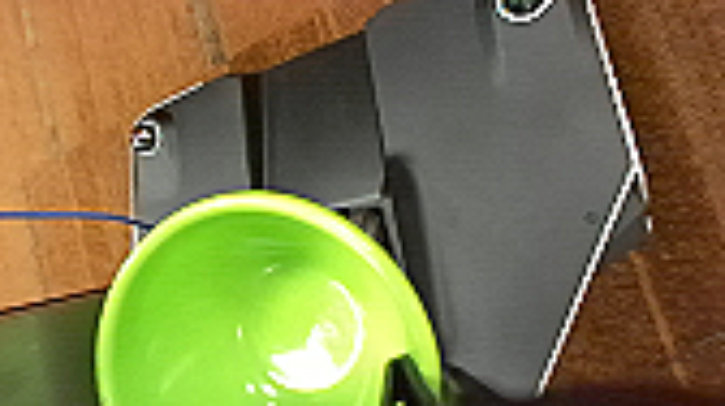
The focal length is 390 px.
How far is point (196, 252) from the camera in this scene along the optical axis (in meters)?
0.138

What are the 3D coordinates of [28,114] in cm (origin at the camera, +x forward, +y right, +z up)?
(115.8, -99.2, 26.4)

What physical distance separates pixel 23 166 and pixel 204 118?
3.185 feet

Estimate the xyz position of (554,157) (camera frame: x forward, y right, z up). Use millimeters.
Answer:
(367, 181, 43)

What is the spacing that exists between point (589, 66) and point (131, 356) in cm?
41.0

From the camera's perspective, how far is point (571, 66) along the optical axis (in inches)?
14.48

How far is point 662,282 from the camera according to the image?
571mm

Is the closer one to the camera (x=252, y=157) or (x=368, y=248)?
(x=368, y=248)

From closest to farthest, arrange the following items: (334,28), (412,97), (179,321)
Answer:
(179,321) → (412,97) → (334,28)

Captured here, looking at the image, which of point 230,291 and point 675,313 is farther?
point 675,313

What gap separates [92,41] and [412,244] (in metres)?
1.118

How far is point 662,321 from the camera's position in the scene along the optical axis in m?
0.573

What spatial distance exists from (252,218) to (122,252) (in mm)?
1069

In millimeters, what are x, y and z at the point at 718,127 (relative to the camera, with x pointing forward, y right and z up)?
(546, 501, 106)

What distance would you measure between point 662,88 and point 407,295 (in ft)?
2.139

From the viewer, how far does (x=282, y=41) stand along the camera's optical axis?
2.717 ft

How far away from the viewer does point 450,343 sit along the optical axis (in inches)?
15.00

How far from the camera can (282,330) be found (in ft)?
0.514

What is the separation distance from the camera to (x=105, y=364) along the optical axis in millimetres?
127

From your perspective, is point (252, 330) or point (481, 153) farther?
point (481, 153)

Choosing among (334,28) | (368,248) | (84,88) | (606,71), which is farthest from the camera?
(84,88)

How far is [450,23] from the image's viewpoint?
42.7cm

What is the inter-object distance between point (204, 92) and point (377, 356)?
56.0 centimetres
